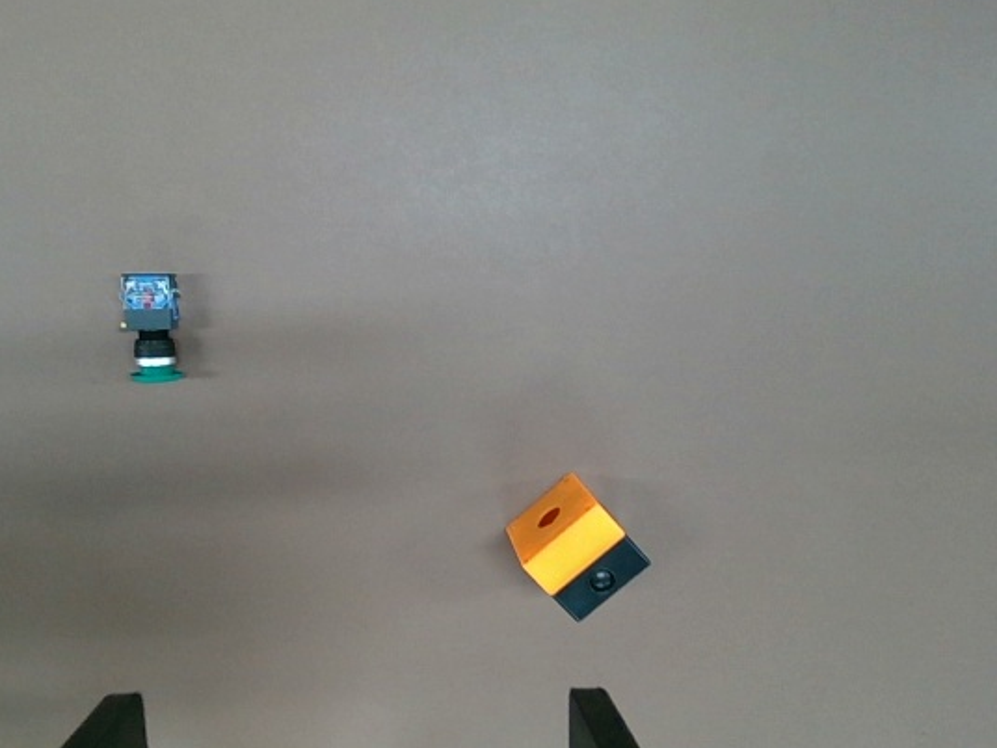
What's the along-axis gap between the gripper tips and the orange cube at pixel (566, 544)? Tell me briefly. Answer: 35.1 centimeters forward.
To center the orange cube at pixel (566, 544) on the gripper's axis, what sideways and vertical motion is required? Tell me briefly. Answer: Shift 13.0 centimeters right and 5.6 centimeters down.
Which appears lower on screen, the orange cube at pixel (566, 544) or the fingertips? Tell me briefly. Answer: In the photo, the fingertips appear lower than the orange cube at pixel (566, 544).
